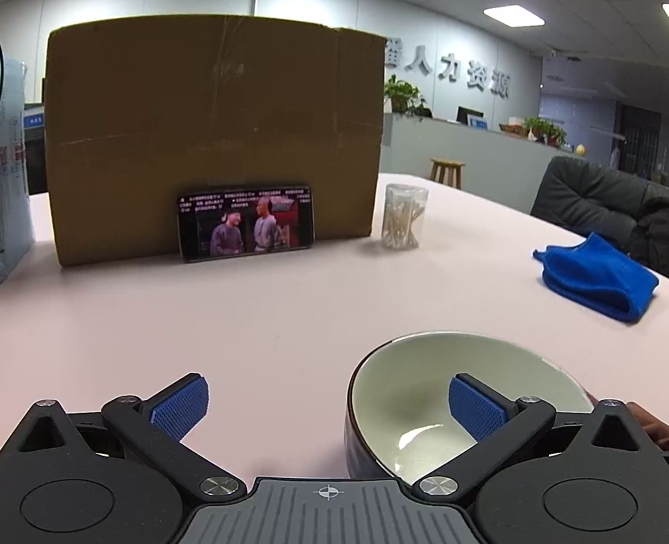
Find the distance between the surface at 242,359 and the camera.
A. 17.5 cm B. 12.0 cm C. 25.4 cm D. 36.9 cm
C
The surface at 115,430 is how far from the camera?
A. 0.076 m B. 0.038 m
A
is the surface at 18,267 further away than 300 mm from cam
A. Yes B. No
A
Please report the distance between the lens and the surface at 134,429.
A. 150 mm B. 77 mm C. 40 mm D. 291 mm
B
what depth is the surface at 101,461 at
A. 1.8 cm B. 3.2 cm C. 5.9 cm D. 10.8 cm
C
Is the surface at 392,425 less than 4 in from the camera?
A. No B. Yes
A
